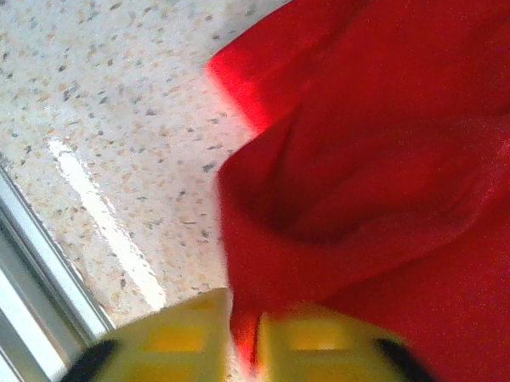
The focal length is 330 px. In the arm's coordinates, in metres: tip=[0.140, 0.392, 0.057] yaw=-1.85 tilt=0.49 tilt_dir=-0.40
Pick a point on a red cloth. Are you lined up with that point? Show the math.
Red cloth: pixel (365, 204)
Going straight down, the gripper lands at: (237, 270)
Error right in the image ≈ 0.047 m
Error up in the image ≈ 0.027 m
Image right, in the arm's axes = (cos(yaw), sin(yaw)) = (cos(-1.85), sin(-1.85)) = (-0.276, -0.961)
Image up, in the arm's axes = (-sin(yaw), cos(yaw)) = (0.961, -0.276)
Move = error right * image right + error up * image up = 0.047 * (-0.276, -0.961) + 0.027 * (0.961, -0.276) = (0.013, -0.053) m
Target = tip + move = (0.140, 0.392) + (0.013, -0.053) = (0.153, 0.339) m
Length of the move = sqrt(0.013^2 + (-0.053)^2) = 0.055 m
Lined up (within 0.02 m)? 0.055 >= 0.02, so no
